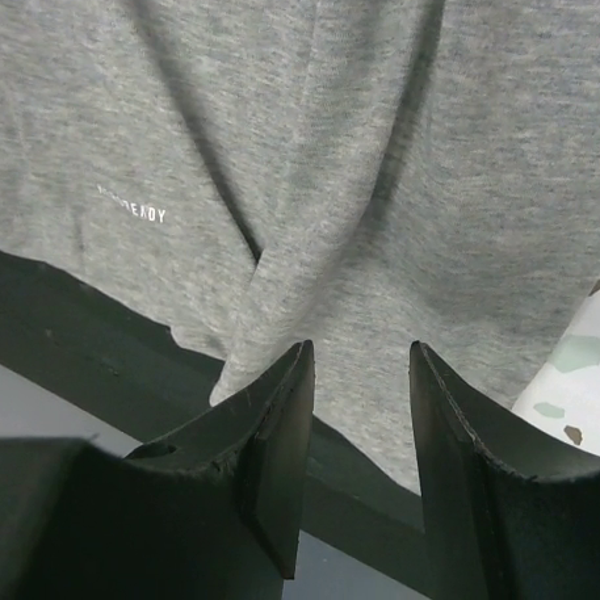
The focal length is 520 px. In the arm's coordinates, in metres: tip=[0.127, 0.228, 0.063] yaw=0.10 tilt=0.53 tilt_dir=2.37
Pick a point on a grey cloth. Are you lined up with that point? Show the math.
Grey cloth: pixel (364, 163)
Where the gripper would land: (402, 293)
Offset right in the image ≈ -0.008 m
Offset up in the image ≈ 0.049 m
Image right, in the arm's axes = (cos(yaw), sin(yaw)) = (cos(0.10), sin(0.10)) = (0.995, 0.100)
Image up, in the arm's axes = (-sin(yaw), cos(yaw)) = (-0.100, 0.995)
Move = offset right × image right + offset up × image up = -0.008 × (0.995, 0.100) + 0.049 × (-0.100, 0.995) = (-0.013, 0.048) m
Goal = tip + move = (0.127, 0.228) + (-0.013, 0.048) = (0.114, 0.276) m
Distance to move = √((-0.013)² + 0.048²) = 0.050 m
Lined up (within 0.02 m)? 0.050 ≥ 0.02, so no
